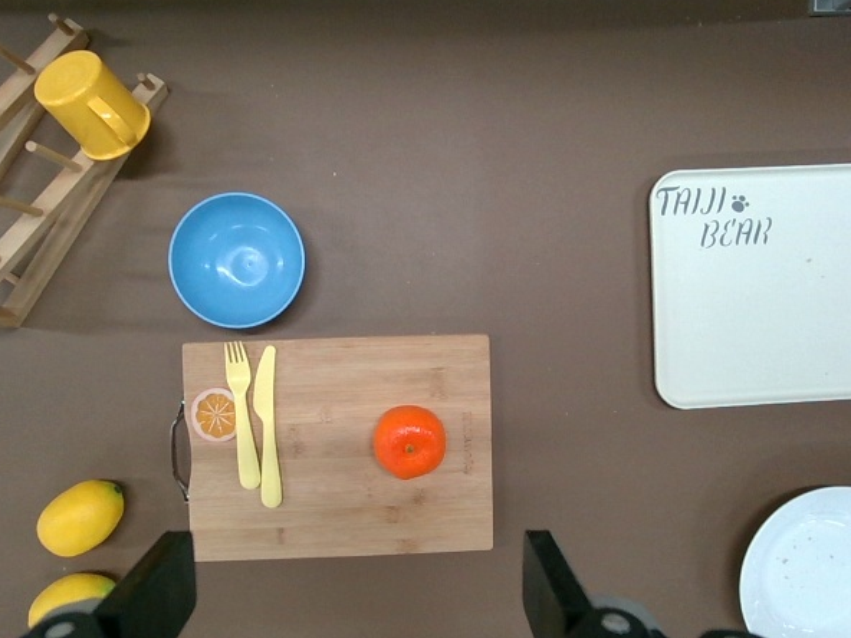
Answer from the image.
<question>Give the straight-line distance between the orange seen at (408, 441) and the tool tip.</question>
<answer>The fingertips are 0.389 m from the orange seen at (408, 441).</answer>
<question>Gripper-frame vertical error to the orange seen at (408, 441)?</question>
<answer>The up/down offset of the orange seen at (408, 441) from the tool axis, in the gripper frame, is 0.079 m down.</answer>
